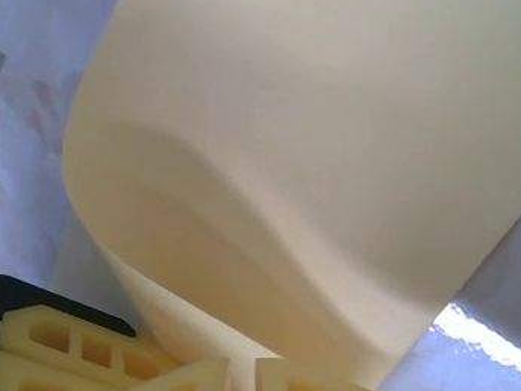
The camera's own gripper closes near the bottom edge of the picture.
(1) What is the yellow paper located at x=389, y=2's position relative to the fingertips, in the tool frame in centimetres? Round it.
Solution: right by 2; up by 5; forward by 3
